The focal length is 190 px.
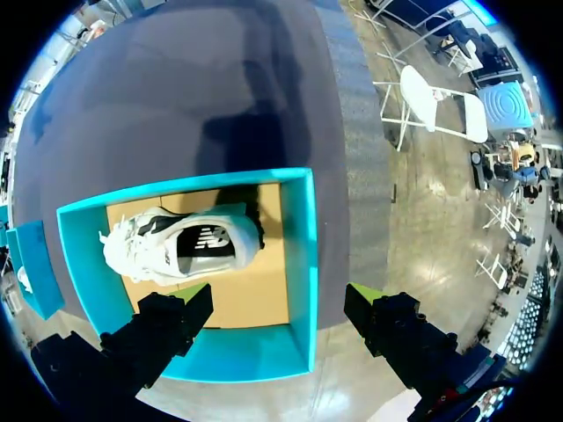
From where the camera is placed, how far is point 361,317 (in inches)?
3.22

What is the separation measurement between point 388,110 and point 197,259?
1.594m

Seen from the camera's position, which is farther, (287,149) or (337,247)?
(337,247)

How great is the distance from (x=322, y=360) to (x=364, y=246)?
171.0cm

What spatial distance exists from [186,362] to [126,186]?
0.338m

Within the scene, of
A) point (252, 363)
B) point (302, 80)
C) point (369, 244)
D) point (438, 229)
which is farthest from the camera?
point (438, 229)

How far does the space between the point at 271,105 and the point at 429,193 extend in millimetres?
1727

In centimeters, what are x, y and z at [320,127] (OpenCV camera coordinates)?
(7.4, -16.1, 30.7)

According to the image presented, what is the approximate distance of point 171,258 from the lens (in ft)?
0.581

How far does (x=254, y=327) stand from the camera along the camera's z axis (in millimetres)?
329

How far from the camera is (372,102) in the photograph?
32.0cm

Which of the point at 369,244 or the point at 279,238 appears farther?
the point at 369,244

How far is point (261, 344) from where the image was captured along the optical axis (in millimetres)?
282

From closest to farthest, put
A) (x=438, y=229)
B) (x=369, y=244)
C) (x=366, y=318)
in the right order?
(x=366, y=318), (x=369, y=244), (x=438, y=229)

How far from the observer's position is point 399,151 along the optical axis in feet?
3.885

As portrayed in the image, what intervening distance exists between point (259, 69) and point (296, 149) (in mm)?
180

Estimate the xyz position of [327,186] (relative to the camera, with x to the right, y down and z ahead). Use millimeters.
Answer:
(85, -51, 323)

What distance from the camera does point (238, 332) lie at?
1.024 ft

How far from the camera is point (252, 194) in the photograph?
0.971 ft

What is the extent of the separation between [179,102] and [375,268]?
0.527 metres

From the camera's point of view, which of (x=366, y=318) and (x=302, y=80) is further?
(x=302, y=80)

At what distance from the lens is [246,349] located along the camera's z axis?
0.268 m

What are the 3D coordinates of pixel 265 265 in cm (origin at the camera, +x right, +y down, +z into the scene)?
(-2.6, 8.7, 31.6)
